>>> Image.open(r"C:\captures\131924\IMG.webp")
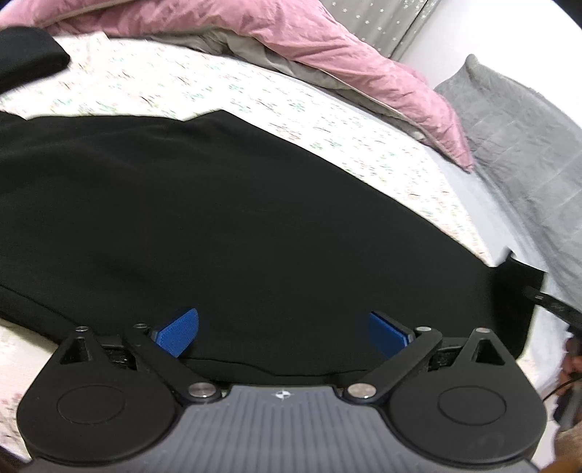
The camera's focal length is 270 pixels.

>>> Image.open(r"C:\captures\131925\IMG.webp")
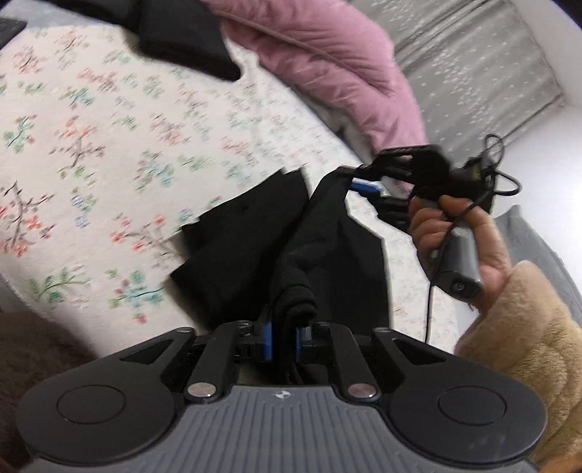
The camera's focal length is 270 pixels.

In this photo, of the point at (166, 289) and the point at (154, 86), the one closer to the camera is the point at (166, 289).
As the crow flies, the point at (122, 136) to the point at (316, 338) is twenty-six centimetres.
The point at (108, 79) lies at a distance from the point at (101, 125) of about eleven centimetres.
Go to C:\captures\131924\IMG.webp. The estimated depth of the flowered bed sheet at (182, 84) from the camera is thirty-five centimetres.
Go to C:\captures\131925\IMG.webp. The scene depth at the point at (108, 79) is twenty-five centimetres.
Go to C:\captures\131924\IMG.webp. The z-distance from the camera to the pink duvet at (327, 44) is fifty-five centimetres.
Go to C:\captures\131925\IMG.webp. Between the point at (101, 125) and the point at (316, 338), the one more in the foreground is the point at (316, 338).
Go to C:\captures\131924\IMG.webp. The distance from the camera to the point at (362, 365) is seventeen centimetres.
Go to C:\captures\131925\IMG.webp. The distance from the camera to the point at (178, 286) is twenty centimetres.
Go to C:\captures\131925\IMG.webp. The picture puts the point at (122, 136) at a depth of twenty-two centimetres.
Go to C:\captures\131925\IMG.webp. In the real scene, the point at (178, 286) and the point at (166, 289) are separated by one centimetre, point to point.
